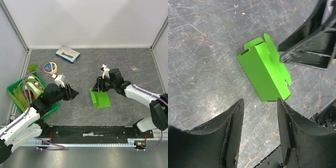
Of the box at <265, 71> and the spot at <319, 39>, the camera is farther from the box at <265, 71>.
Relative to the camera, the spot at <216, 59> sits at a depth of 29.5 cm.
Relative to the camera, the spot at <268, 112> sits at a depth of 34.9 cm.
The Euclidean distance from the spot at <319, 39> to the box at <265, 71> measures 11.2 cm.
Given the spot at <234, 78> and the spot at <313, 56>, the farther one from the lens is the spot at <234, 78>.
From the look of it, the spot at <263, 144> is 32.7 cm from the camera.
In this image, the depth of the spot at <296, 75> is roughly 42.6 cm.
As the crow flies, the spot at <234, 78> to the spot at <296, 75> is 21.5 cm.
